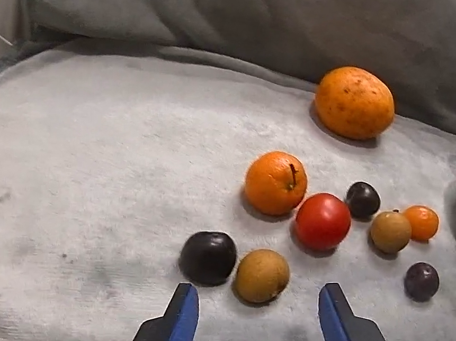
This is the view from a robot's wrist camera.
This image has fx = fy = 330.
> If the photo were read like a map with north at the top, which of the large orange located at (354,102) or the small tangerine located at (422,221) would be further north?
the large orange
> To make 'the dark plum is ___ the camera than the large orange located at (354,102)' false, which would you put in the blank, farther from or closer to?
farther from
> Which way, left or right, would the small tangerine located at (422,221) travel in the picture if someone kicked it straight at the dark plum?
left
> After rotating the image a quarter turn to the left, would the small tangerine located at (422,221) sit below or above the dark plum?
above
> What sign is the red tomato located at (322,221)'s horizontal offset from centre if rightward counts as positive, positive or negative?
positive
